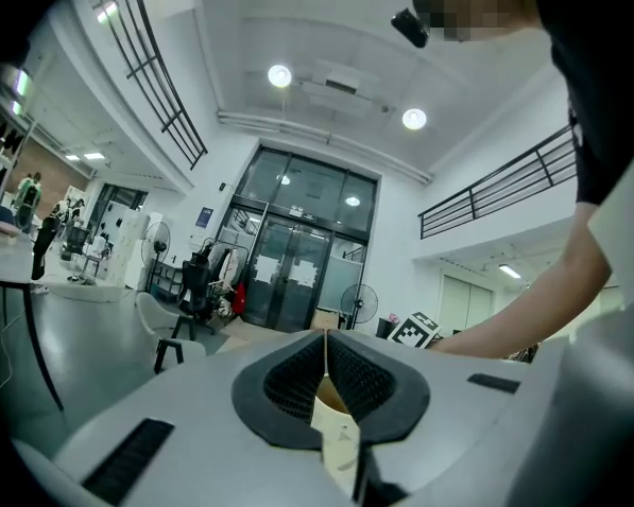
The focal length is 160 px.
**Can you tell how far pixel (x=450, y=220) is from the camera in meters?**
2.79 m, roughly.

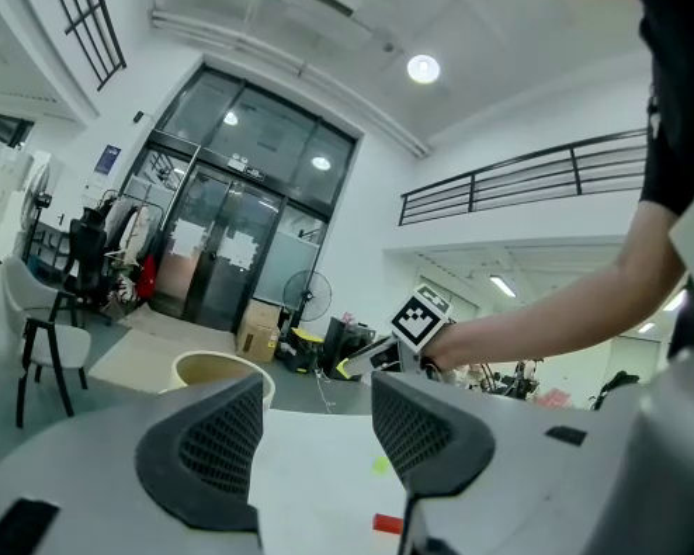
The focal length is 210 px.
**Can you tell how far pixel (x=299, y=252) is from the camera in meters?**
3.68 m, roughly.

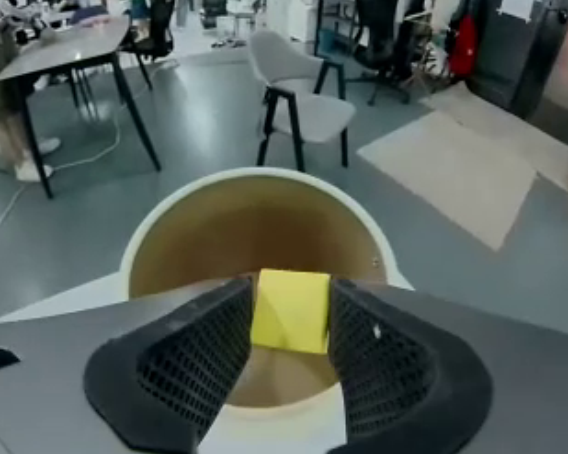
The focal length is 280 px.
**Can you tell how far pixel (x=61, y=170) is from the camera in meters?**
1.53 m, roughly.

